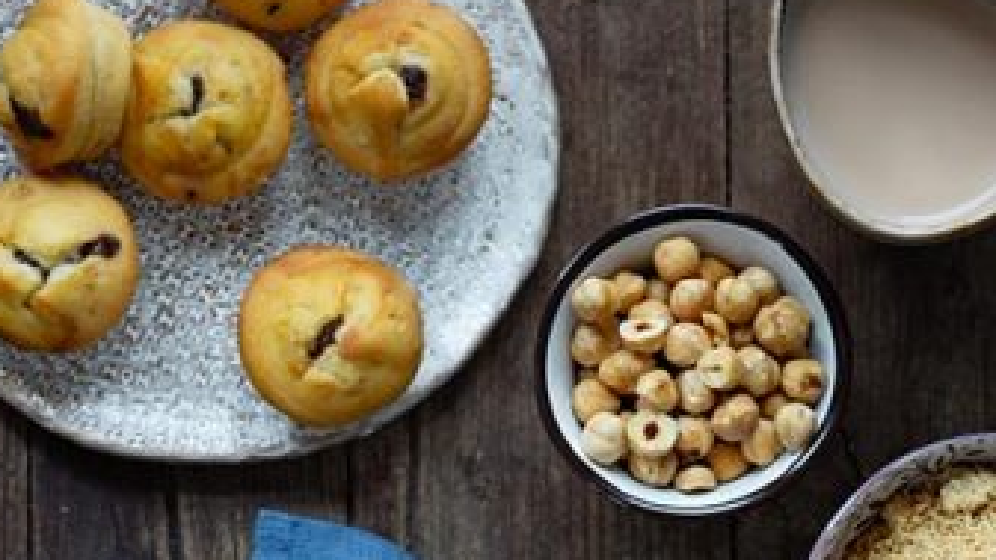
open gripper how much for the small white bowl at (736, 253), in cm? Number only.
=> 9.0
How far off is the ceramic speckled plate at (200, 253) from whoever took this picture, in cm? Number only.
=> 111.3
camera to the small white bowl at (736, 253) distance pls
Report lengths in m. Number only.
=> 1.097
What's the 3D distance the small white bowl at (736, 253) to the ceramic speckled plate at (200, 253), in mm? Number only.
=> 158
